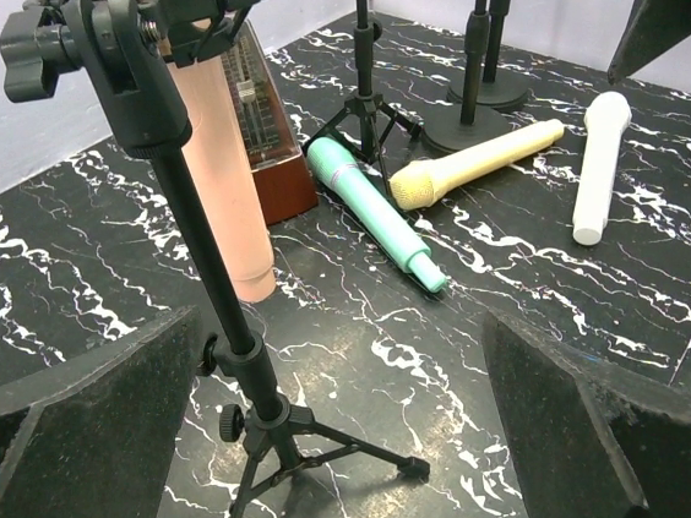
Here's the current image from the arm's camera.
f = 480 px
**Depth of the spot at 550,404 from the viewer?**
102 mm.

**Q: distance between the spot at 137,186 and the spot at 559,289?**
486 mm.

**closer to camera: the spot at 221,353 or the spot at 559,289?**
The spot at 221,353.

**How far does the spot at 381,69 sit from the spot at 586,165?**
363 mm.

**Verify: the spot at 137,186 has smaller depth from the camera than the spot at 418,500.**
Nope.

